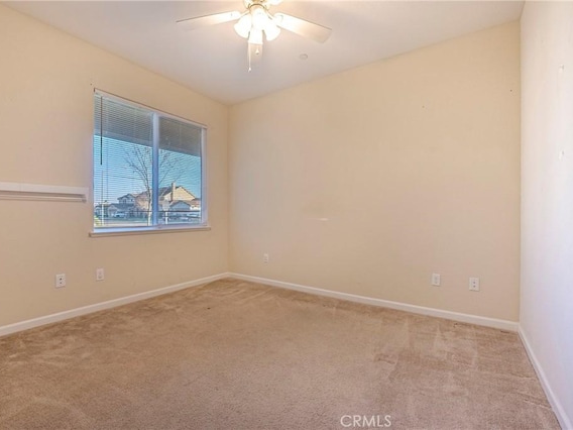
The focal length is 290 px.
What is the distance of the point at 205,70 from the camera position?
125 inches

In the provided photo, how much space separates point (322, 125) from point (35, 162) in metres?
2.70

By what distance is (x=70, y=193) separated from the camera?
8.56ft

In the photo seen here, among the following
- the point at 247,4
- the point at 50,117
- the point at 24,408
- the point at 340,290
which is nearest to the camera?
the point at 24,408

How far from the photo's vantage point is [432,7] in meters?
2.16

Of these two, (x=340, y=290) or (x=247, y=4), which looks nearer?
(x=247, y=4)

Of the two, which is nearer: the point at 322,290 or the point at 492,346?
the point at 492,346

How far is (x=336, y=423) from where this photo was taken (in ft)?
4.35

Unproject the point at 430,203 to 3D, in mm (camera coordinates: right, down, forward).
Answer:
(1333, -108, 2648)

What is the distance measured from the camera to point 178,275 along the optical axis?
357cm

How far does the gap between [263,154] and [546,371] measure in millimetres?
3306

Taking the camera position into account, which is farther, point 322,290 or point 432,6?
point 322,290

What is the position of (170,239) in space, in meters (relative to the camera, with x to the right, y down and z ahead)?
(-1.39, 0.30, 3.50)

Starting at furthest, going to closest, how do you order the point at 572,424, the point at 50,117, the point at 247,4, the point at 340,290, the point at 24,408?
1. the point at 340,290
2. the point at 50,117
3. the point at 247,4
4. the point at 24,408
5. the point at 572,424

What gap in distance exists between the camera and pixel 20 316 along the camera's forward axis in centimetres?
235

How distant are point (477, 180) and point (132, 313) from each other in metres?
3.34

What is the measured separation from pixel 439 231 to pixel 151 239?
3.00 m

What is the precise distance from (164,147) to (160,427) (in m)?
2.96

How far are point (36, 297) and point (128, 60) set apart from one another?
2391 mm

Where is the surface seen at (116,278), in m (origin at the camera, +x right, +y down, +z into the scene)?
(-1.73, 0.64, 2.97)

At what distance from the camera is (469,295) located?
2.49m

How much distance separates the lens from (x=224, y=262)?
13.8 feet

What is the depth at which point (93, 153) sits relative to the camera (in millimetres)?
2800
